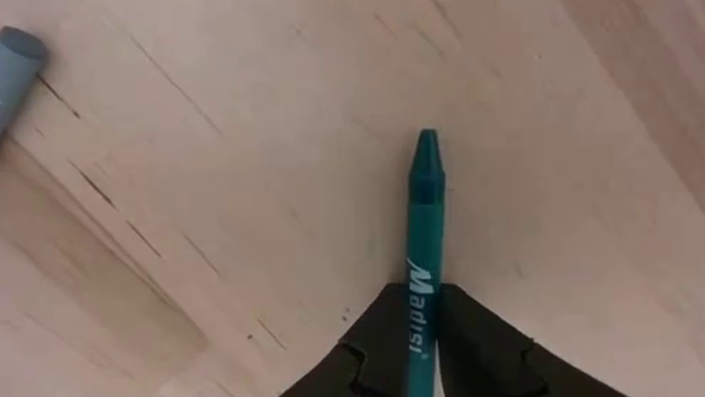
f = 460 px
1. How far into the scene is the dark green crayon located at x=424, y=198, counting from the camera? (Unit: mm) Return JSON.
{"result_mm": 92}
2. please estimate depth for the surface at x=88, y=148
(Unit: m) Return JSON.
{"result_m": 0.104}
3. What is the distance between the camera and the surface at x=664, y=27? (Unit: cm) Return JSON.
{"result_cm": 8.1}
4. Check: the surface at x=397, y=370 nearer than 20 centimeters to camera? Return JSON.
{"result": true}
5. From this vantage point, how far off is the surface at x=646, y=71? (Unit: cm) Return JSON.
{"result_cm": 8.4}
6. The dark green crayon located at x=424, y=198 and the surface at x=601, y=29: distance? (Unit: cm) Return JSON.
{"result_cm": 4.5}
